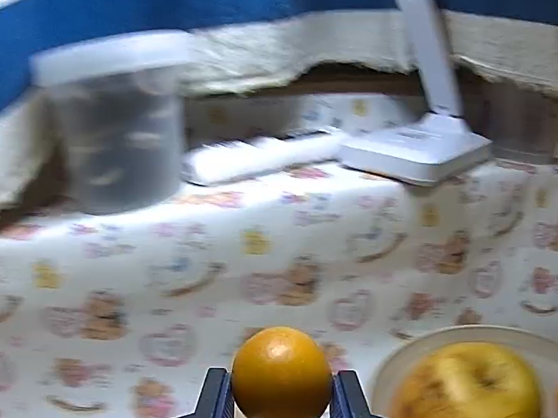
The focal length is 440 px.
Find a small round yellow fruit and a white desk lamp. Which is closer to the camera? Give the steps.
Small round yellow fruit: at (280, 373), depth ≈ 11.1 cm
White desk lamp: at (440, 147), depth ≈ 30.5 cm
Compare the depths: 11.1 < 30.5
Answer: small round yellow fruit
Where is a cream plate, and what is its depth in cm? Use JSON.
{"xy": [555, 363], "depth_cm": 29.4}
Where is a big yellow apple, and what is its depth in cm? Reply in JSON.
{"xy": [467, 409], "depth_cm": 18.9}
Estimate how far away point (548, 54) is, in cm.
25.4
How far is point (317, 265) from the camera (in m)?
0.298
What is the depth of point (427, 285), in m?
0.336
